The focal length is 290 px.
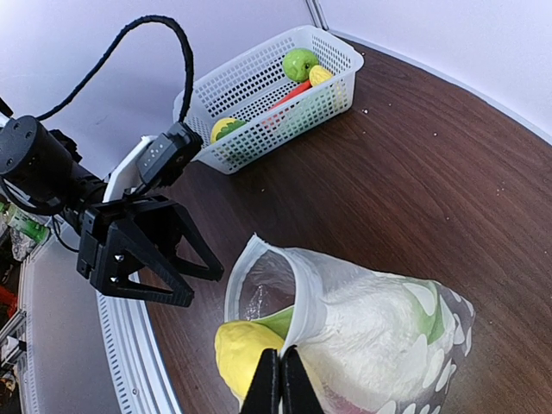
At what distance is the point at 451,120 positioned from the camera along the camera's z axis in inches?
16.69

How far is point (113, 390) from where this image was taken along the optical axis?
0.386 meters

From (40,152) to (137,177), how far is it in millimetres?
87

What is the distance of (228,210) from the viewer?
501 mm

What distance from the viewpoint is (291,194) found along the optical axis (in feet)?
1.538

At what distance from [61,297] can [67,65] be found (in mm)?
574

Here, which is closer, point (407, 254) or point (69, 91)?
point (407, 254)

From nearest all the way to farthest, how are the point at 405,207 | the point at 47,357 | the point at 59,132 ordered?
the point at 59,132 → the point at 405,207 → the point at 47,357

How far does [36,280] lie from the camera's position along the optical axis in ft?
2.172

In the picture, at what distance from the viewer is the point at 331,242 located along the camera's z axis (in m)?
0.398

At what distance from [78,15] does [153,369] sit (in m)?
0.745

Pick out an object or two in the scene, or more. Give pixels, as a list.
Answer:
- zipper [300, 297]

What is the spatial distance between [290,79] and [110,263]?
1.889 feet

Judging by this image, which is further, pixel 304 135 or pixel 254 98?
pixel 254 98

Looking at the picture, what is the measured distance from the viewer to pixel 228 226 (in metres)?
0.483

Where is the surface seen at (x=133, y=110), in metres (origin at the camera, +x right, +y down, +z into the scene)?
(-0.395, -0.254, 0.692)

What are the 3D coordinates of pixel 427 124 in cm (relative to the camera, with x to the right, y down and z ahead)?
(24.8, -13.6, 43.8)

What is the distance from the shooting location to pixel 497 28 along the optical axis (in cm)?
31.6
